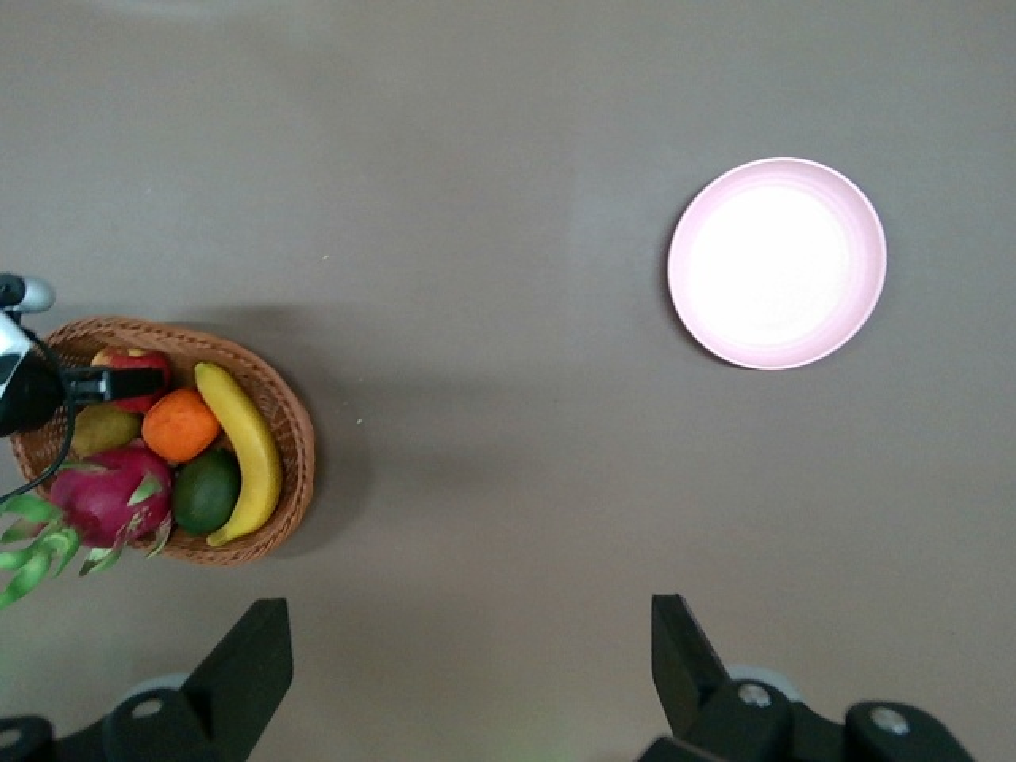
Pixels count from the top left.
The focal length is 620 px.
Question: Which of the green fruit seen at (207, 489) or the pink plate seen at (777, 265) would a compact lightbox less easily hold for photographing?
A) the green fruit
B) the pink plate
Answer: B)

Question: Relative to the green fruit seen at (207, 489), is steering to the right a move toward or away from it?
A) toward
B) away from
Answer: B)

Question: Is the pink plate seen at (777, 265) closer to the image's left edge than to its right edge?
A) yes
B) no
Answer: B)

Question: If held right in front of the wrist camera, which would block less of the view, the pink plate seen at (777, 265) or the green fruit seen at (207, 489)?
A) the pink plate
B) the green fruit
Answer: B)

